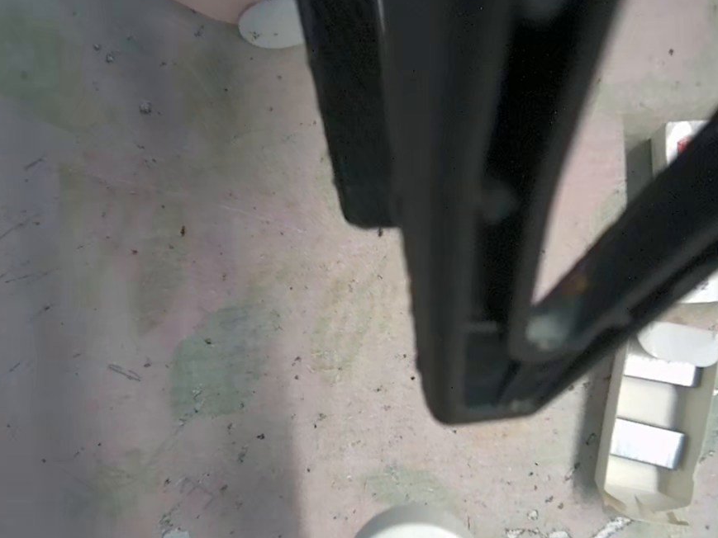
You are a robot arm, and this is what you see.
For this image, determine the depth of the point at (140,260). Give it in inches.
8.2 inches
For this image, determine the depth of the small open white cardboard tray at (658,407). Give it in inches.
7.2 inches
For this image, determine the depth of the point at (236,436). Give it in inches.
7.9 inches
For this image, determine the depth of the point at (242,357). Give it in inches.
8.0 inches
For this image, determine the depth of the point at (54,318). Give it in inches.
8.3 inches
